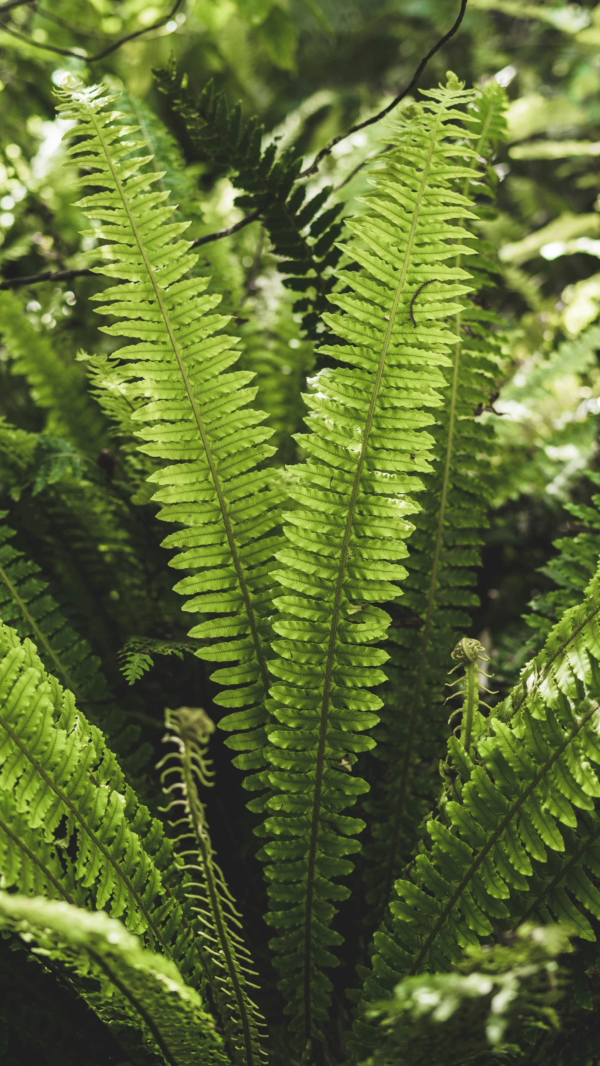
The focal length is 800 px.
### Out of the fern frond at (354, 530) and the spot at (438, 533), which is closer in?
fern frond at (354, 530)

### Tell me how far it is between the spot at (90, 856) and the fern frond at (354, 530). Give it in centimeters. Just the number.
24.8

### Let me know the depth of the spot at (376, 252). Give it in centimeters. Just the number.
52.4

